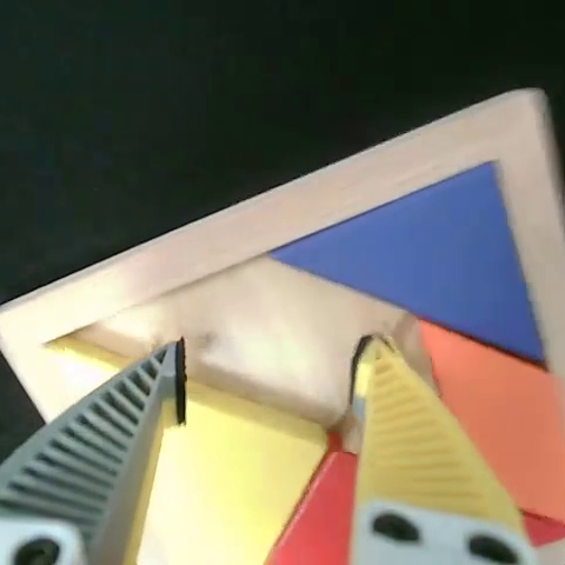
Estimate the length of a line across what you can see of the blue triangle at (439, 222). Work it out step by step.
True span: about 3.3 cm
Opposite edges: (405, 308), (459, 173)
Apparent span = sqrt((459 - 405)^2 + (308 - 173)^2) = 145 px
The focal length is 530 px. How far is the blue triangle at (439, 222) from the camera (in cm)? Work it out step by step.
Distance from the camera = focal length * true span / apparent span = 530 * 3.3 / 145 = 12.1 cm
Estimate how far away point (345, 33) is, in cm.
11.0
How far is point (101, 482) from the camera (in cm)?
8.5
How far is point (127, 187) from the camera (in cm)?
11.9
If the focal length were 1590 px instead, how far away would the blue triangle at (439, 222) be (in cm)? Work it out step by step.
Distance from the camera = focal length * true span / apparent span = 1590 * 3.3 / 145 = 36.2 cm
